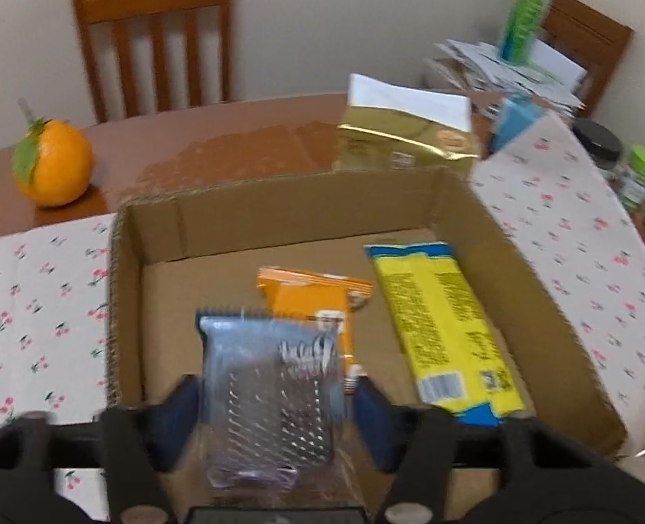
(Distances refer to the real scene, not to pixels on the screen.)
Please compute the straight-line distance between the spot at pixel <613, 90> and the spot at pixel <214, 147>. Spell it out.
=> one thousand two hundred twenty-six millimetres
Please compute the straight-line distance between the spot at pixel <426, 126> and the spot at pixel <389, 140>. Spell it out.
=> forty-three millimetres
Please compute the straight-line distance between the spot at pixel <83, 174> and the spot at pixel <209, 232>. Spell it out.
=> one hundred fifty-four millimetres
